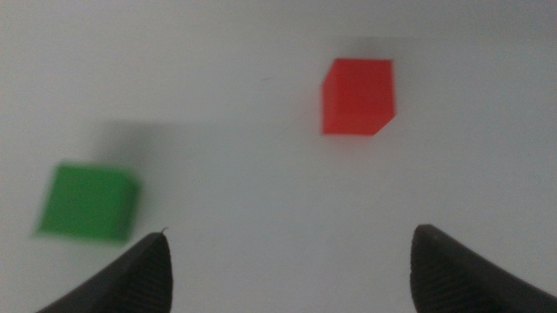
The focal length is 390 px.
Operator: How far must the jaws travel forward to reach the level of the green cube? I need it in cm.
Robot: 15.0 cm forward.
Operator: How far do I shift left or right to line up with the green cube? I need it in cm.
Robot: Estimate: 14.0 cm left.
